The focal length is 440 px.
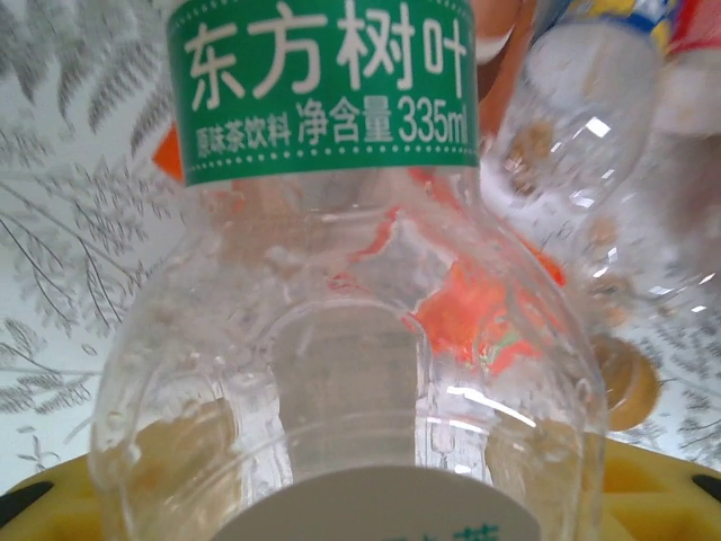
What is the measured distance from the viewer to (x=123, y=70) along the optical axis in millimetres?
187

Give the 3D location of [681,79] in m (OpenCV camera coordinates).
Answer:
(0.149, -0.090, 0.205)

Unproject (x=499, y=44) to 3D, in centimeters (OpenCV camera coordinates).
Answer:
(5.0, -8.3, 16.0)

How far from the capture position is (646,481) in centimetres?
6.2

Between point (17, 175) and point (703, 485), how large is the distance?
0.229 m

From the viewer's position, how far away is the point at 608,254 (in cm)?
23.4

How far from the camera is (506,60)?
0.162 metres

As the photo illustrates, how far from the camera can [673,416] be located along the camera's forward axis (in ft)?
0.769

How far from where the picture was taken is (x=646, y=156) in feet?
0.806

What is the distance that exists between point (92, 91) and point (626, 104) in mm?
234

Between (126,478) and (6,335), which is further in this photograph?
(6,335)

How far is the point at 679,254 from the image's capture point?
24.5cm

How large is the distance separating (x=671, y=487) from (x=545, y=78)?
189mm

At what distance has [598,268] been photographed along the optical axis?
23.2 cm

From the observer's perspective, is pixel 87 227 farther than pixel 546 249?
No

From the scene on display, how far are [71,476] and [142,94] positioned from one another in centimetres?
17.1

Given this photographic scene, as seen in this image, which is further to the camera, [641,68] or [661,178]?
[661,178]
